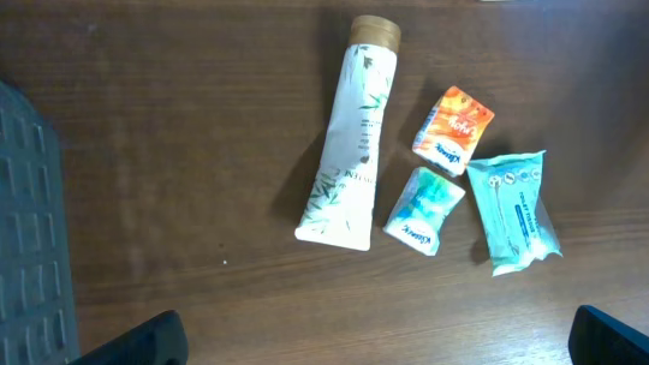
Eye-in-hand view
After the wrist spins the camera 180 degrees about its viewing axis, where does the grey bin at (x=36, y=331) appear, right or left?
right

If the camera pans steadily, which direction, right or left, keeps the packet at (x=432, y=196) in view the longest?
right

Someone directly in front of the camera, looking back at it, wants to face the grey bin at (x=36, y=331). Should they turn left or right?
right

